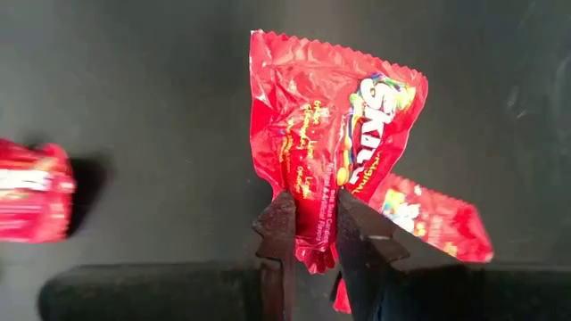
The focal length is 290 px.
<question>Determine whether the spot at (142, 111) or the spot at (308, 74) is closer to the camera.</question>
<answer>the spot at (308, 74)</answer>
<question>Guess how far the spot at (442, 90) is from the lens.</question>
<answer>18 centimetres</answer>
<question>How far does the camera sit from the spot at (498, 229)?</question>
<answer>17 centimetres</answer>
